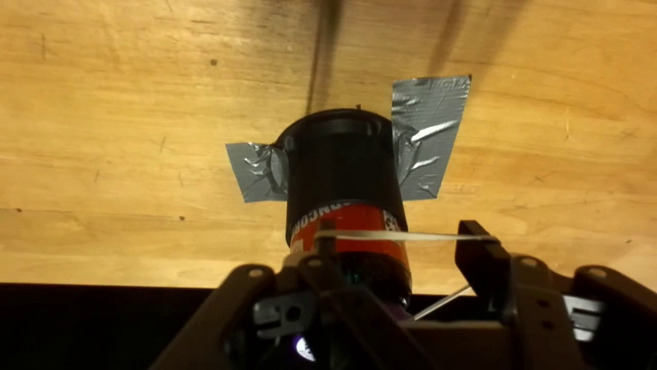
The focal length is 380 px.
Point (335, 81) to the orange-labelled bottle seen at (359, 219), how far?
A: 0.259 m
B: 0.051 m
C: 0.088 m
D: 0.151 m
C: 0.088 m
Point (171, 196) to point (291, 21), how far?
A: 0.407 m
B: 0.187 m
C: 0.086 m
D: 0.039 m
B: 0.187 m
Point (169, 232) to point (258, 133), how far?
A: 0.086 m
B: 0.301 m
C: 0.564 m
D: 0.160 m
D: 0.160 m
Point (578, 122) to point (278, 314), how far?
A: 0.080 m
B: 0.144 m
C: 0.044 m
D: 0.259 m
D: 0.259 m
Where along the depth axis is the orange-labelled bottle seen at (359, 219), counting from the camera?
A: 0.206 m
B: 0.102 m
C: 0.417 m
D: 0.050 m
A: 0.206 m
